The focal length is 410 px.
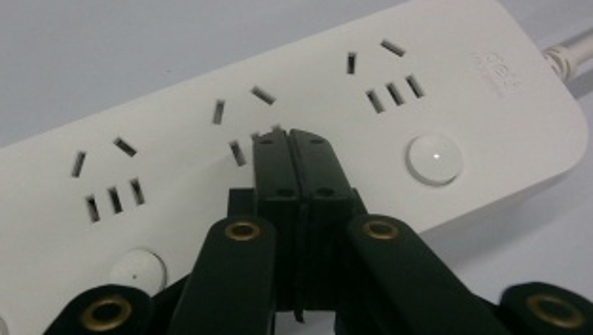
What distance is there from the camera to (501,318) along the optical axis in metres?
0.062

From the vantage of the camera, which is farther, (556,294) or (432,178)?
(432,178)

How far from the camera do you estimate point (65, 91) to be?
0.154m

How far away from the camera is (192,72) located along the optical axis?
6.27 inches

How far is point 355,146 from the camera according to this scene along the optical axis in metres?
0.116

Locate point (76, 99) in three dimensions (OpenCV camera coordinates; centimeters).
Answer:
(-8.5, -2.7, 15.3)

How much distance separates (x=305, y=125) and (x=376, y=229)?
1.86 inches

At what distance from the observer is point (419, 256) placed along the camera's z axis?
0.070m

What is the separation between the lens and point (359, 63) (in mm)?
126

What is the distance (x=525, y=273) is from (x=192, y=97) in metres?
0.118

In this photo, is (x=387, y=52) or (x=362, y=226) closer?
(x=362, y=226)

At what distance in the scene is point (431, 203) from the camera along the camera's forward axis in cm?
11.1

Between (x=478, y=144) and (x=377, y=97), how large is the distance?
0.030m

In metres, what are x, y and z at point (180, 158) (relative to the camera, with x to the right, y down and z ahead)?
(-0.032, -0.003, 0.112)

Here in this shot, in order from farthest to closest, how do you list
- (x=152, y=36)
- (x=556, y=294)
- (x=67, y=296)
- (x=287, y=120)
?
1. (x=152, y=36)
2. (x=287, y=120)
3. (x=67, y=296)
4. (x=556, y=294)

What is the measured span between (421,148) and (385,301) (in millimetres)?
63

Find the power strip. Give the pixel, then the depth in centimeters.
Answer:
(463,46), 12.9 centimeters

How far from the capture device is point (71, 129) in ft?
0.372
